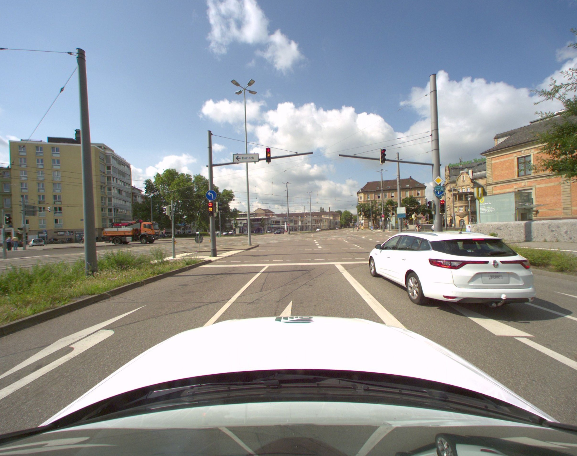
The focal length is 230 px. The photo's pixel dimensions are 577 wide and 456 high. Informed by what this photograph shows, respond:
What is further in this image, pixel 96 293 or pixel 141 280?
pixel 141 280

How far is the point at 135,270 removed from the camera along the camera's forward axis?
8.66 meters

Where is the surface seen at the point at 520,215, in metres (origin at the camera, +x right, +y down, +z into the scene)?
(23.09, -1.22, 22.65)

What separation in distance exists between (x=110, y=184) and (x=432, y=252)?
74.7 metres

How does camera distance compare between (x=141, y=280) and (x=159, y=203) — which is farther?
(x=159, y=203)

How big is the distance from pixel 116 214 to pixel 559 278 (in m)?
77.2

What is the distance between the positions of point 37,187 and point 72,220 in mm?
9820

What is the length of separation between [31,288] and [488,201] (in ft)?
111

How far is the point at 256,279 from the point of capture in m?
7.23

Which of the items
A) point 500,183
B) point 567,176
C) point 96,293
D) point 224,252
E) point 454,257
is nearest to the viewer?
point 454,257

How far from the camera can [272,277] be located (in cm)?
749

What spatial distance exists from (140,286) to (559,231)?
22.6 m

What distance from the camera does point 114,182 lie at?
203 ft

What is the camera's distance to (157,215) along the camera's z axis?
2436 inches

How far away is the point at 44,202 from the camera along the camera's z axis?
2077 inches

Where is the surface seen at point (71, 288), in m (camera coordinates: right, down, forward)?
(-5.46, 1.52, 5.87)

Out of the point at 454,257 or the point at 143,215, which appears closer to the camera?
the point at 454,257

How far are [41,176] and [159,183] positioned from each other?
23.2 meters

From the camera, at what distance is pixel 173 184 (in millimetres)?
62713

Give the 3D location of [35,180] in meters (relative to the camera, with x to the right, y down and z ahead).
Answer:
(-56.75, -10.34, 52.37)

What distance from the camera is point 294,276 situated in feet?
24.5

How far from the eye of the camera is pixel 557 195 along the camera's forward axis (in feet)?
85.2

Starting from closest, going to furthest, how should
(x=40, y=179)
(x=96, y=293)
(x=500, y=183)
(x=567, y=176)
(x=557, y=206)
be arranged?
(x=96, y=293)
(x=567, y=176)
(x=557, y=206)
(x=500, y=183)
(x=40, y=179)
